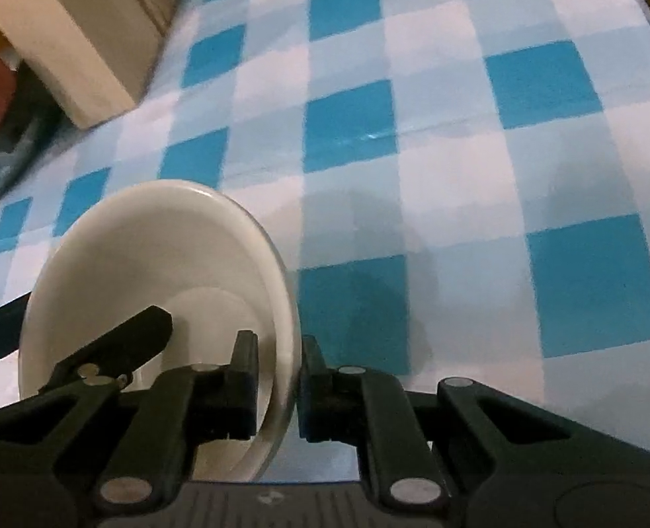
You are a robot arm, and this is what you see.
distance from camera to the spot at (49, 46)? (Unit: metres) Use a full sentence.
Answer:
The estimated depth of the spot at (49, 46) from the camera is 0.323 m.
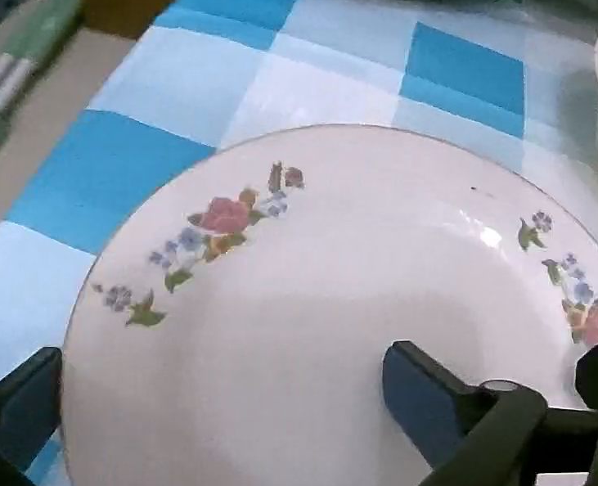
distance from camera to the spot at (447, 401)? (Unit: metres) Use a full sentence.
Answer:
The estimated depth of the spot at (447, 401) from the camera is 0.121 m.
